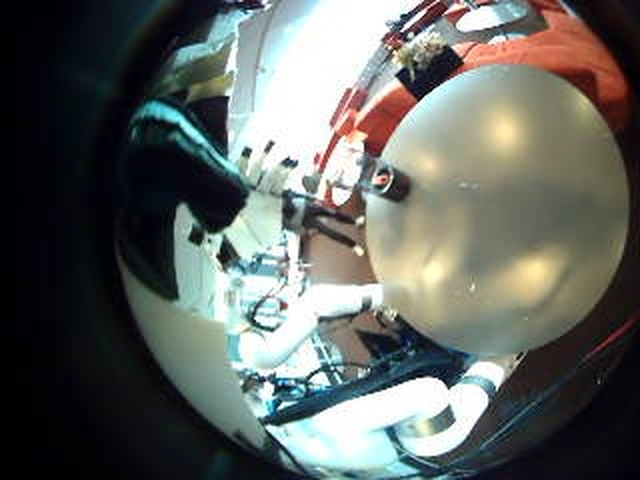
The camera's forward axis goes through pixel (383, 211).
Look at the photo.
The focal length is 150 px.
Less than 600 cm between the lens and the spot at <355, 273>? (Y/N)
Y
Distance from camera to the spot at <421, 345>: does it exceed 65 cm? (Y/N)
N
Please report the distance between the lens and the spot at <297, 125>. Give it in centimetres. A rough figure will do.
375 cm
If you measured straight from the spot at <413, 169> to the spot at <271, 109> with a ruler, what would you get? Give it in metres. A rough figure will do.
5.08 m
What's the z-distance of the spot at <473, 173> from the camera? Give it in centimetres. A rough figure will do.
35 cm
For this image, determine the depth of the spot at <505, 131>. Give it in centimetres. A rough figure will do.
28 cm
